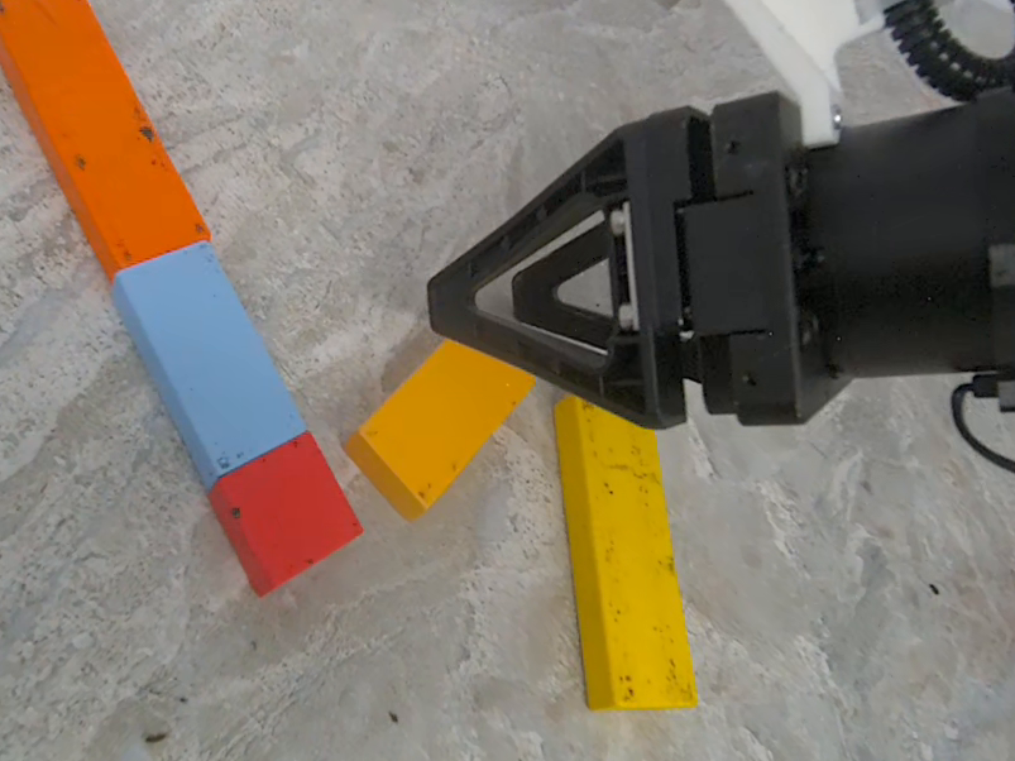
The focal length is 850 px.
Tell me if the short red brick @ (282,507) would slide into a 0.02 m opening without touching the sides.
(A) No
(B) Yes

(A)

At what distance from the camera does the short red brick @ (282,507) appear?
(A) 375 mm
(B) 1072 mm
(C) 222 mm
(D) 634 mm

(C)

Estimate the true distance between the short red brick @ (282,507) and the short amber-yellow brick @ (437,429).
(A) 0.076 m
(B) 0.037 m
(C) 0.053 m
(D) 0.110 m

(C)

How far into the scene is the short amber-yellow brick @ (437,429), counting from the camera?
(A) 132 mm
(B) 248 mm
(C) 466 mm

(B)

